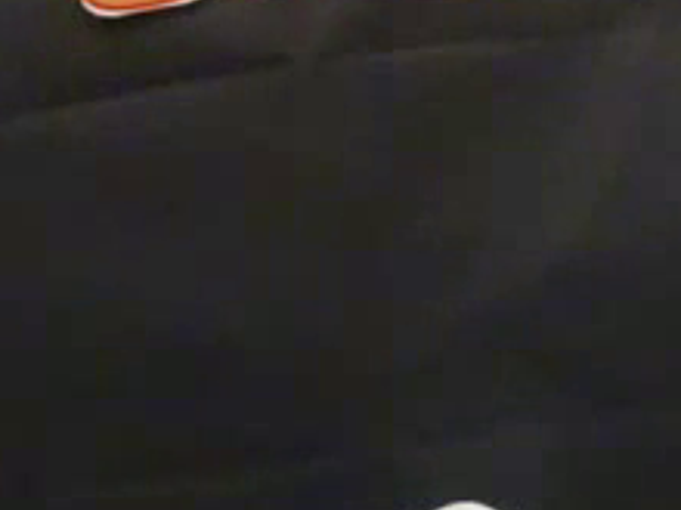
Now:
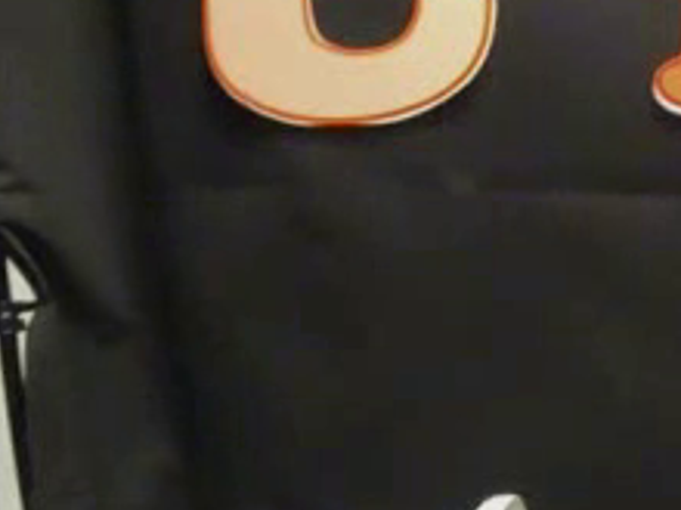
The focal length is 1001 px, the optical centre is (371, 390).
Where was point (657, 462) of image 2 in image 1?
[176, 357]
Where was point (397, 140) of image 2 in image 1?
out of view
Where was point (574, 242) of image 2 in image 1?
[42, 165]
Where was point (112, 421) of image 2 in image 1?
out of view
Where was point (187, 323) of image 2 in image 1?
out of view
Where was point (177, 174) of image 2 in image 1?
out of view
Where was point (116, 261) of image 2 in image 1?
out of view
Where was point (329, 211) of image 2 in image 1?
out of view
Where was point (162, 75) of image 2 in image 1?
out of view
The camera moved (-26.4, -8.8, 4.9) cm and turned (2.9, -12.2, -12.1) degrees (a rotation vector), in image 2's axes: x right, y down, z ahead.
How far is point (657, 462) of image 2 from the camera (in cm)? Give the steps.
In image 1: (176, 357)
Lens distortion: too large to triangulate
Depth by eye ≈ 97.9 cm
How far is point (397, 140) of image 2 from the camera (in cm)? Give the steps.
In image 1: out of view, so can't triangulate
Depth by eye ≈ 97.5 cm
